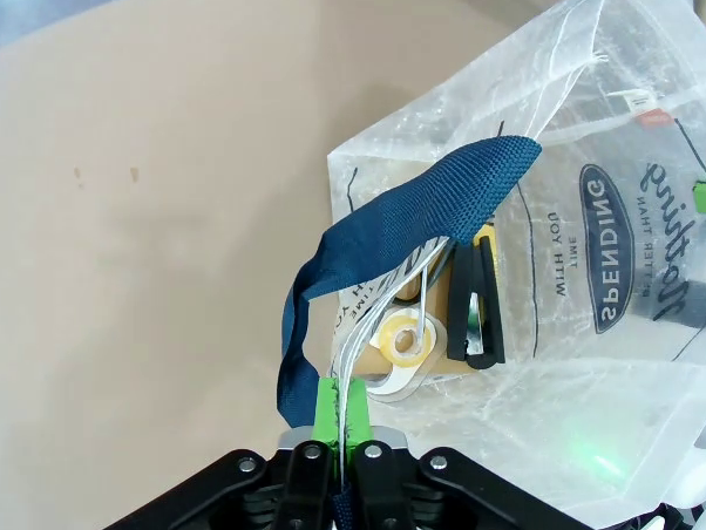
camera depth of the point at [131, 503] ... 339 mm.
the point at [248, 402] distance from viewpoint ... 374 mm.
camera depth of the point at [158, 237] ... 346 mm.
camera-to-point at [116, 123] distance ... 329 mm.
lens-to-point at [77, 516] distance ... 320 mm.
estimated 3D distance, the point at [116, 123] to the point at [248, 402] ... 285 mm.
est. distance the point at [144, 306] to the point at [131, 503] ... 206 mm.
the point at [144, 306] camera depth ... 344 mm.
